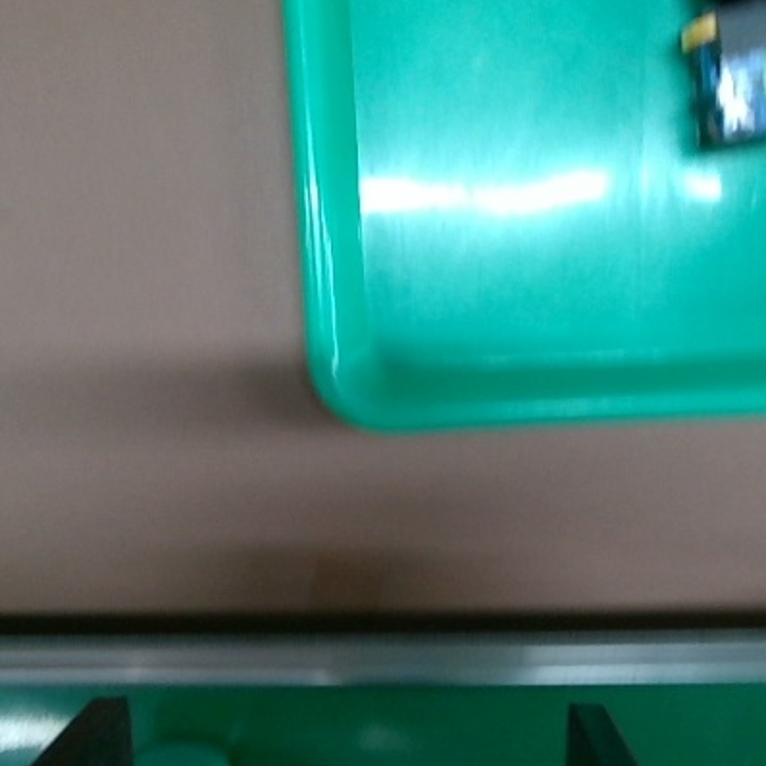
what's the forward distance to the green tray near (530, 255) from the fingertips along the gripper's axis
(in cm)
approx. 13.5 centimeters

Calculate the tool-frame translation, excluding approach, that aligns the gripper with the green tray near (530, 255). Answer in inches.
2.4 inches to the right, 4.7 inches up

